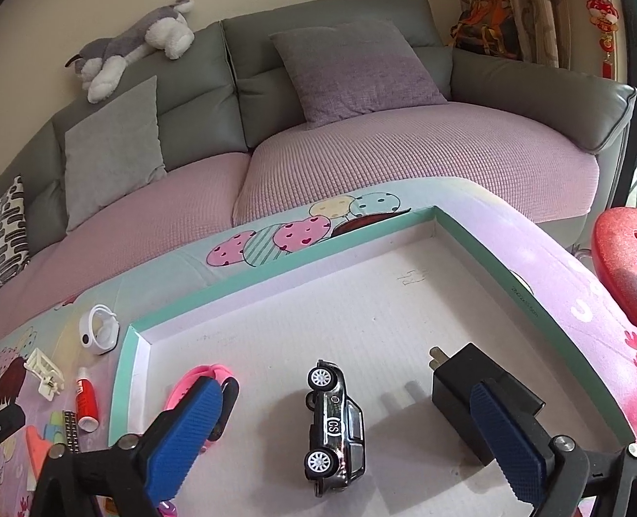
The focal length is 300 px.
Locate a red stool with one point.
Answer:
(629,250)

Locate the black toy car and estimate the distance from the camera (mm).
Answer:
[333,429], 121 mm

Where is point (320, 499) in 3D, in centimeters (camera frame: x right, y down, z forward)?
(-0.2, 12.4, 11.8)

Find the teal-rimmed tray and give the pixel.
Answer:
(289, 269)

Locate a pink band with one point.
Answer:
[221, 369]

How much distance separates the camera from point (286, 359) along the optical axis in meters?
0.194

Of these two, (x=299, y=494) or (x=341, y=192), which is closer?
(x=299, y=494)

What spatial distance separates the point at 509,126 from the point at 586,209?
280 mm

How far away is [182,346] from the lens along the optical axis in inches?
9.01

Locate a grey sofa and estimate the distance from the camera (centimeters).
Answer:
(338, 153), 50.0 centimeters

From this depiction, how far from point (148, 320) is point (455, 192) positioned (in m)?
0.350

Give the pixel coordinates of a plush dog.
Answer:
(134, 52)

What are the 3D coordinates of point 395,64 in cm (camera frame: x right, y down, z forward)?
(20.0, -55.9, 69.9)

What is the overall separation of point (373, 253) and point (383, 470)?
0.168 meters

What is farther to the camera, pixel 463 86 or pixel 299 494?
pixel 463 86

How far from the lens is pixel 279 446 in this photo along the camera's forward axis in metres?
0.147

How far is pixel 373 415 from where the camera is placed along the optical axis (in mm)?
148

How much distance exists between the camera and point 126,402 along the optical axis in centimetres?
17.8

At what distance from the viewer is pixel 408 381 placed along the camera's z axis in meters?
0.158

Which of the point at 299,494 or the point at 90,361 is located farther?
the point at 90,361

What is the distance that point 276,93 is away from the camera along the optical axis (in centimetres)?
80.2

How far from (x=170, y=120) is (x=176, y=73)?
179 mm

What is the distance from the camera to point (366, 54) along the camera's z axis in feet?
2.280
